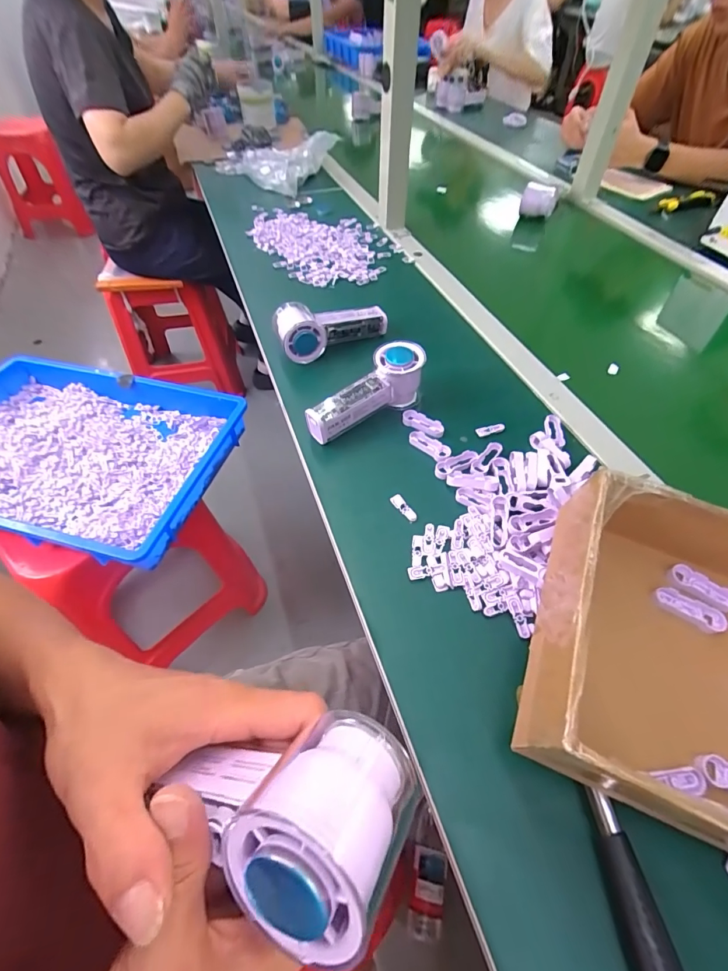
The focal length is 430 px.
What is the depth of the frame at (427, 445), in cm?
48.3
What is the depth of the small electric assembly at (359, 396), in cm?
49.8
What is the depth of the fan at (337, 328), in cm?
58.9
